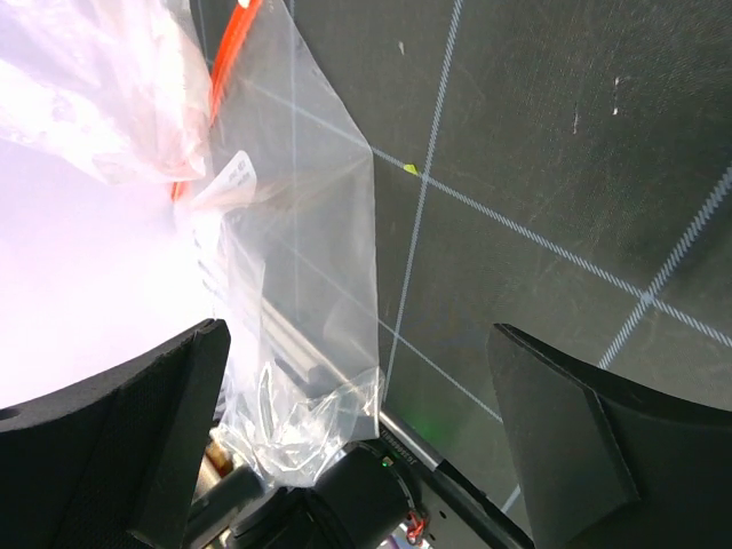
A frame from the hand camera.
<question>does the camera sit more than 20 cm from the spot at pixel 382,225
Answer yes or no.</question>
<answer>yes</answer>
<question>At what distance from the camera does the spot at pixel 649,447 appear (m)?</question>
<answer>Its depth is about 0.066 m.</answer>
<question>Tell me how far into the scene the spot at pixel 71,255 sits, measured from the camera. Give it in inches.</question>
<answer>About 15.9 in from the camera.</answer>
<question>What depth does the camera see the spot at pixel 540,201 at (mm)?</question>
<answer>169 mm or so.</answer>
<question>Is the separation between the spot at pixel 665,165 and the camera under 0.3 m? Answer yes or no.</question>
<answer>yes</answer>
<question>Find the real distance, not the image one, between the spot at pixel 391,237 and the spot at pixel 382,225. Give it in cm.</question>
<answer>Looks like 0.8 cm.</answer>
